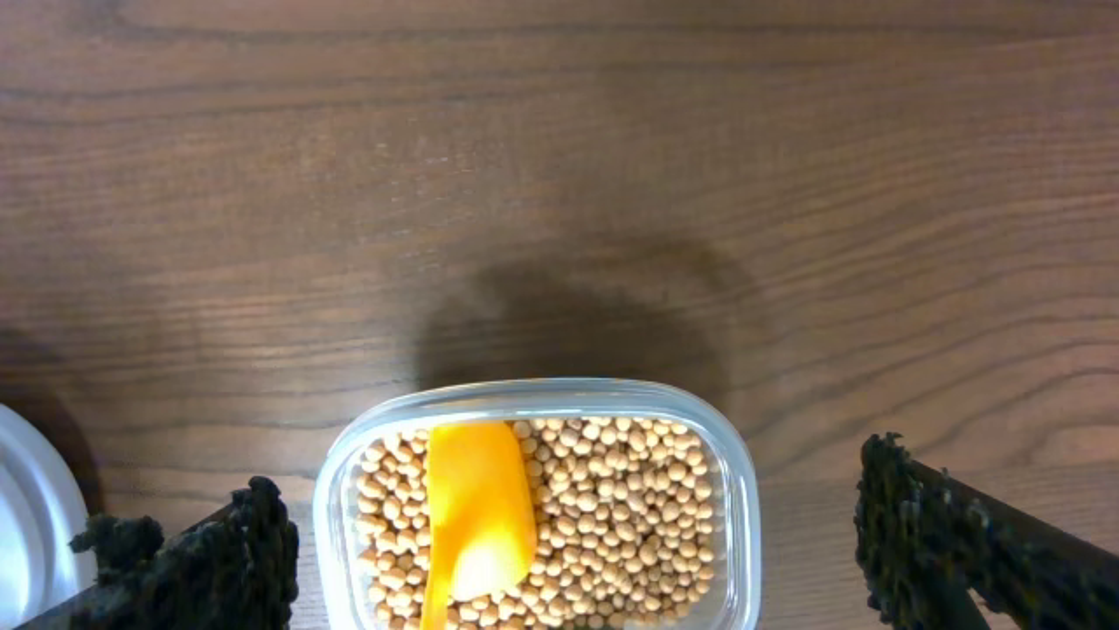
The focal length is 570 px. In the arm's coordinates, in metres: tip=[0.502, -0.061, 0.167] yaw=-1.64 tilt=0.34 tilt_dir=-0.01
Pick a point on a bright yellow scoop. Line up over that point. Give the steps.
Bright yellow scoop: pixel (479, 501)
Where the gripper would land: (562, 384)
Gap right in the picture ~ -0.028 m
Gap up in the picture ~ -0.038 m
Picture right, in the arm's axes = (cos(yaw), sin(yaw)) = (cos(-1.64), sin(-1.64)) = (-0.069, -0.998)
Picture up, in the arm's axes = (-sin(yaw), cos(yaw)) = (0.998, -0.069)
Move = gap right * picture right + gap up * picture up = -0.028 * (-0.069, -0.998) + (-0.038) * (0.998, -0.069) = (-0.036, 0.031) m
Goal = tip + move = (0.502, -0.061) + (-0.036, 0.031) = (0.466, -0.030) m
Length of the move = sqrt((-0.036)**2 + 0.031**2) = 0.048 m
Lined up already (within 0.02 m)? 0.048 >= 0.02, so no
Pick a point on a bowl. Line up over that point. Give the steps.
Bowl: pixel (495, 401)
Where the gripper would land: (562, 384)
Gap right in the picture ~ -0.024 m
Gap up in the picture ~ -0.006 m
Picture right, in the arm's axes = (cos(yaw), sin(yaw)) = (cos(-1.64), sin(-1.64)) = (-0.069, -0.998)
Picture up, in the arm's axes = (-sin(yaw), cos(yaw)) = (0.998, -0.069)
Move = gap right * picture right + gap up * picture up = -0.024 * (-0.069, -0.998) + (-0.006) * (0.998, -0.069) = (-0.004, 0.024) m
Goal = tip + move = (0.502, -0.061) + (-0.004, 0.024) = (0.498, -0.037) m
Length of the move = sqrt((-0.004)**2 + 0.024**2) = 0.024 m
Lined up already (within 0.02 m)? 0.024 >= 0.02, so no
